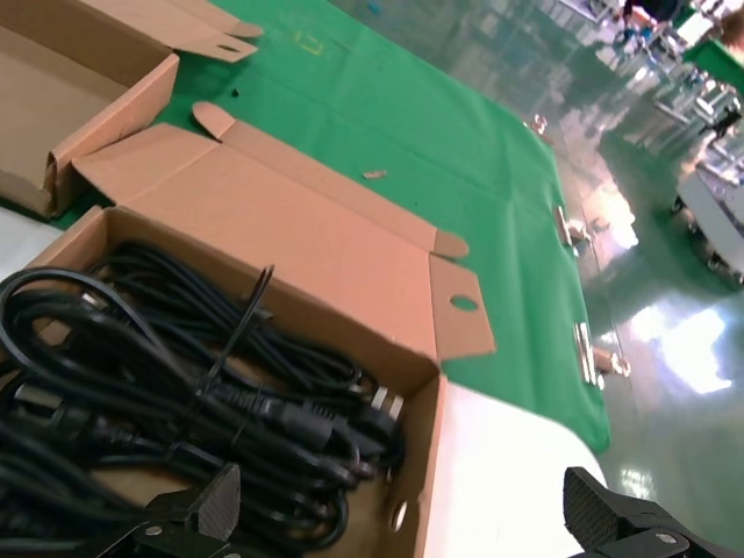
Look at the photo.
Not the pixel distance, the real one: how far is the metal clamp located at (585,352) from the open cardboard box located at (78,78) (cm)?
57.5 cm
